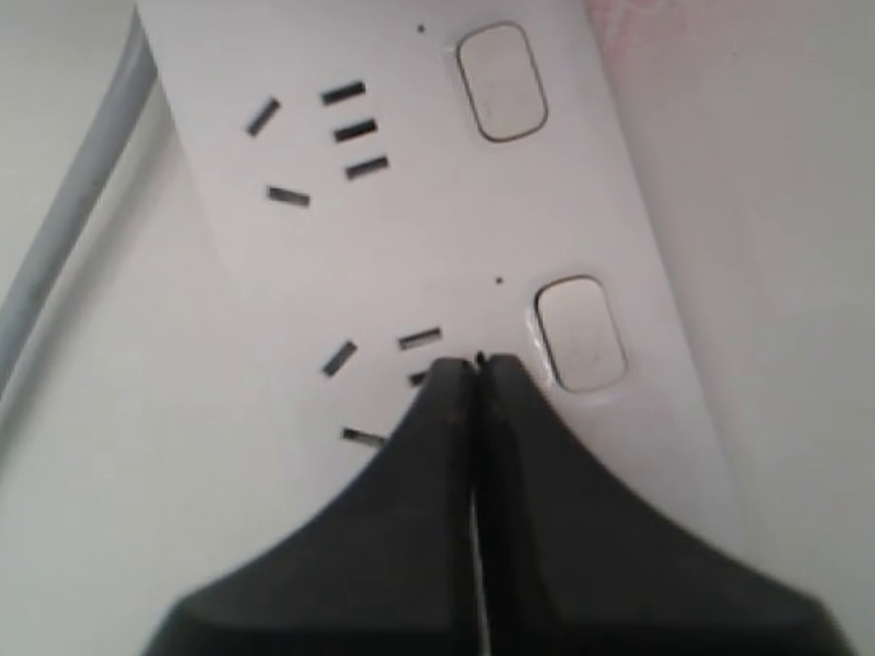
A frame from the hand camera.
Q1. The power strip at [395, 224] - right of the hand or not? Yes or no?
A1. No

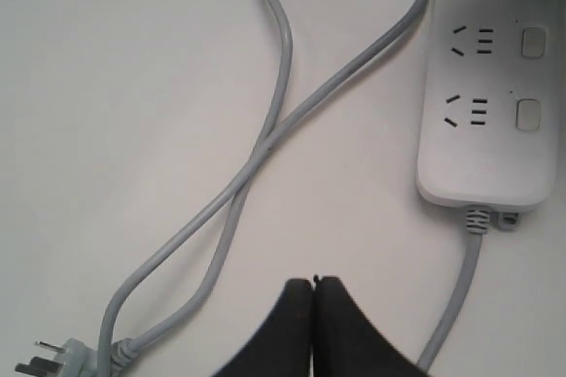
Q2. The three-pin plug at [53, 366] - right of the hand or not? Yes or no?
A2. No

